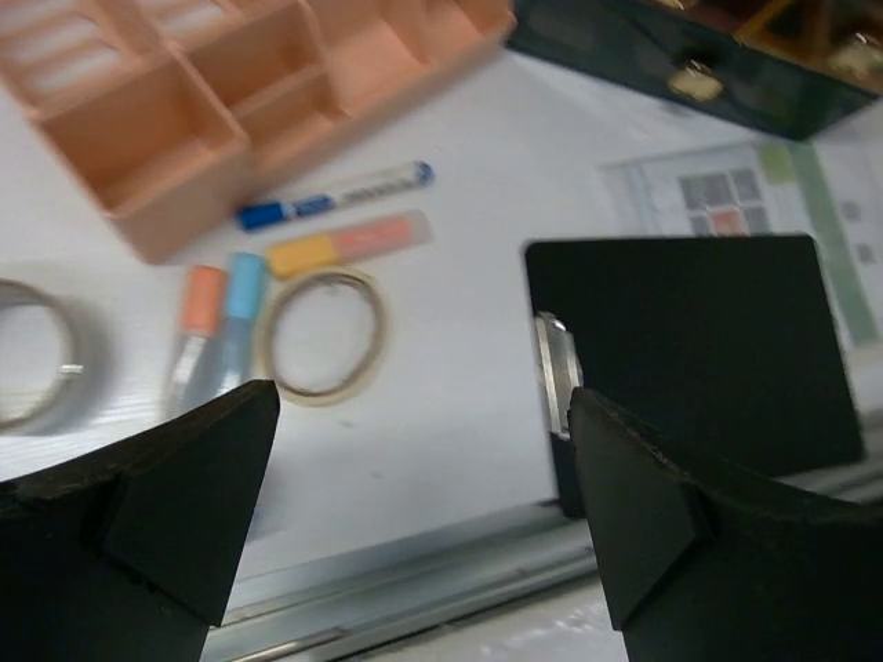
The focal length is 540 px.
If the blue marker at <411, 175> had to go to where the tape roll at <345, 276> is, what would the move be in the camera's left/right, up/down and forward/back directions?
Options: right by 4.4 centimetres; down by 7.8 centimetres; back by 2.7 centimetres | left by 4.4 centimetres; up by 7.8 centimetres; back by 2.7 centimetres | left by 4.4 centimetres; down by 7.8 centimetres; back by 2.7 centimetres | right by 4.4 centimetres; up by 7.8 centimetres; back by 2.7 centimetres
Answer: left by 4.4 centimetres; down by 7.8 centimetres; back by 2.7 centimetres
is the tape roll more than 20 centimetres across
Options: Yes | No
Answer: No
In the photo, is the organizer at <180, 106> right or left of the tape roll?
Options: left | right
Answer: left
